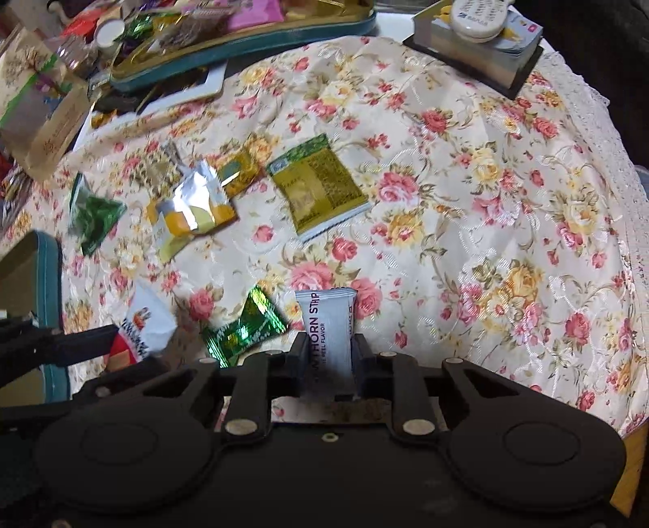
For pixel (x=106, y=125) versus pixel (x=512, y=278), the deeper object is pixel (x=106, y=125).
For pixel (x=198, y=143) versus pixel (x=400, y=193), the deeper object is pixel (x=198, y=143).
For pixel (x=405, y=371) versus pixel (x=299, y=407), the deeper object is pixel (x=299, y=407).
The picture puts pixel (x=386, y=203) at a depth of 20.4 cm.
The segment joining pixel (x=400, y=193) and pixel (x=106, y=125) has a length of 34.1 cm.
